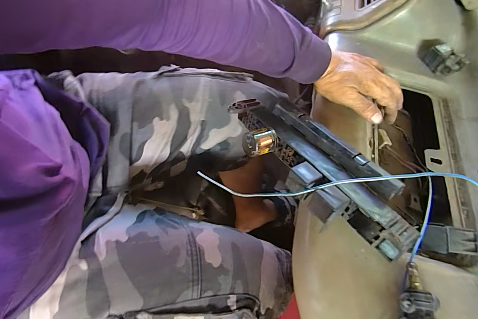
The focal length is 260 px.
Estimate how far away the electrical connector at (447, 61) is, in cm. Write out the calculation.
Edges: (428, 47), (460, 71)
Actual span ≈ 6.8 cm
Span in the image = sqrt((460 - 428)^2 + (71 - 47)^2) = 40 px
Depth = focal length * actual span / span in the image = 260 * 6.8 / 40 = 44.2 cm
